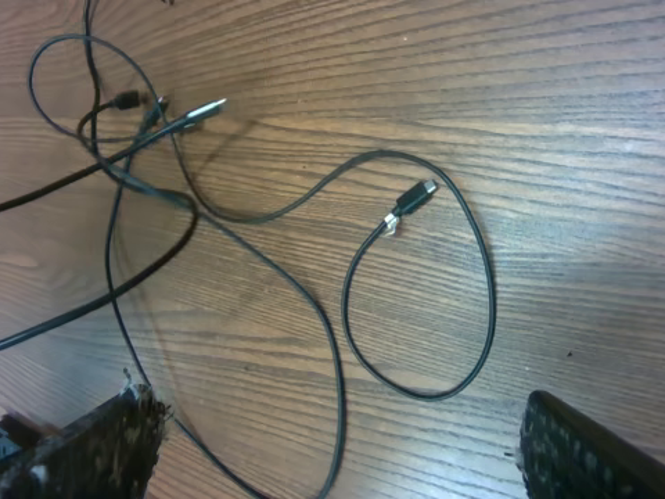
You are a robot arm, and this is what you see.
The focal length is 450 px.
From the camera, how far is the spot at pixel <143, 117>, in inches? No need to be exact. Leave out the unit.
17
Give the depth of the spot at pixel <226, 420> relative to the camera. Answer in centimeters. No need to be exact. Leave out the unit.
38
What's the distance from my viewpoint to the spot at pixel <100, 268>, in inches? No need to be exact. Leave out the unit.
18
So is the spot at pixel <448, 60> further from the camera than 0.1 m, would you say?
yes
